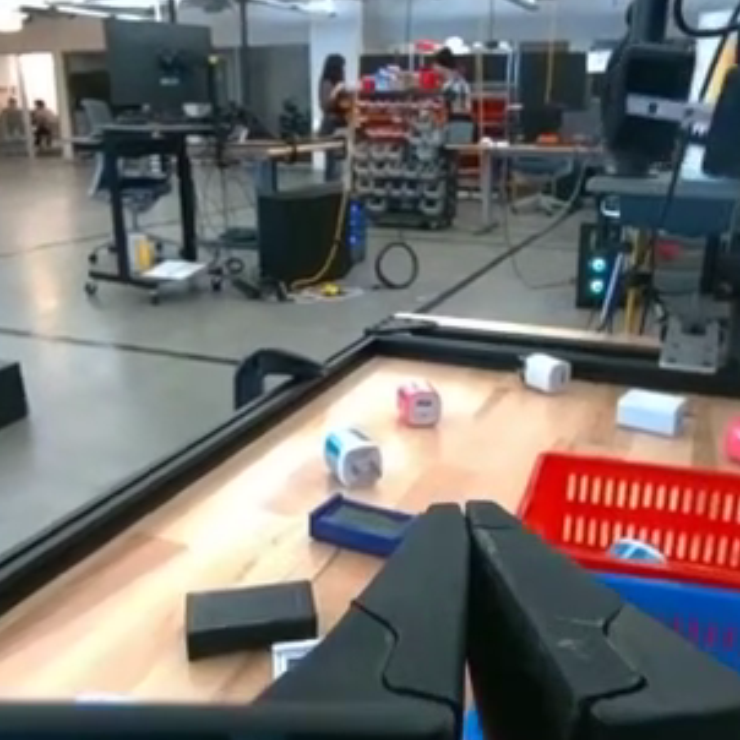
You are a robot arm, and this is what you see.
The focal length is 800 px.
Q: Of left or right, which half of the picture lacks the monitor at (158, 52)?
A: right
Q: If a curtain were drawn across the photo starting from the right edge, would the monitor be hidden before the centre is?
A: no
